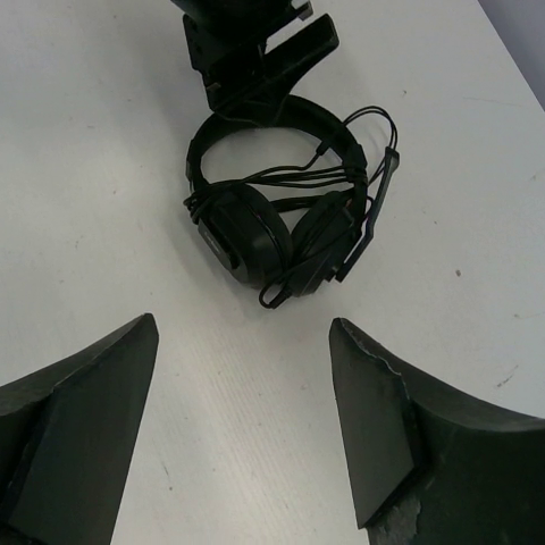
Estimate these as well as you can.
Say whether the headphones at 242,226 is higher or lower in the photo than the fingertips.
higher
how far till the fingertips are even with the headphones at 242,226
6.3 inches
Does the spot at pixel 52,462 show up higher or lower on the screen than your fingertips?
lower
